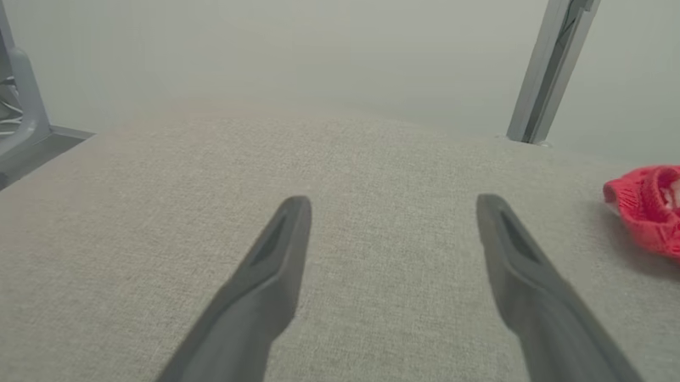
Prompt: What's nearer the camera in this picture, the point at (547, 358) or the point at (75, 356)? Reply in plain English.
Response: The point at (547, 358) is in front.

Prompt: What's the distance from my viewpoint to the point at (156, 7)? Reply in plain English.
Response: 75.8 centimetres, roughly.

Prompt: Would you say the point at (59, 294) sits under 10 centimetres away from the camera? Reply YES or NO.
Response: NO

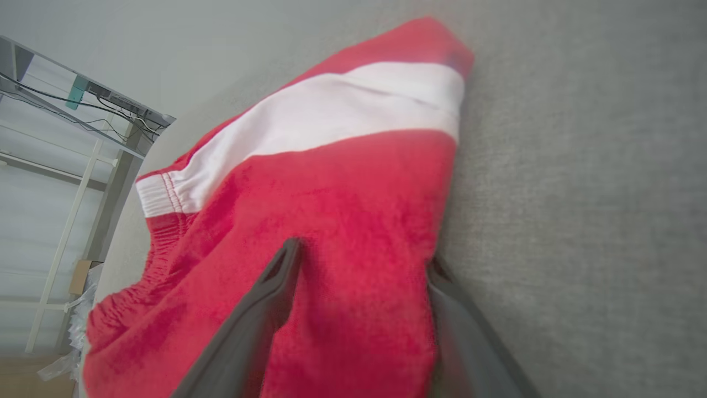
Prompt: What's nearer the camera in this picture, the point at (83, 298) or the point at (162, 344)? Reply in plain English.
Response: The point at (162, 344) is in front.

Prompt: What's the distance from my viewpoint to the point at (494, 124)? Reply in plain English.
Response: 9.0 centimetres, roughly.

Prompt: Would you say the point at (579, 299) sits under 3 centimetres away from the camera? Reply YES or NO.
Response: NO

